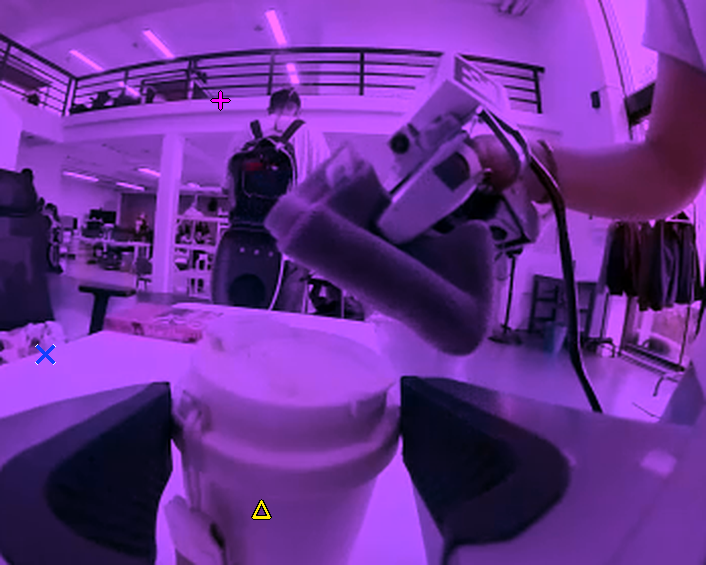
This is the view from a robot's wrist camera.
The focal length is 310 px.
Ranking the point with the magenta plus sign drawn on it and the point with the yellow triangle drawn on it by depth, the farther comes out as the point with the magenta plus sign drawn on it.
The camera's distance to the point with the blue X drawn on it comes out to 368 mm.
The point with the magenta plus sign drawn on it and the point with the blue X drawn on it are 4141 mm apart.
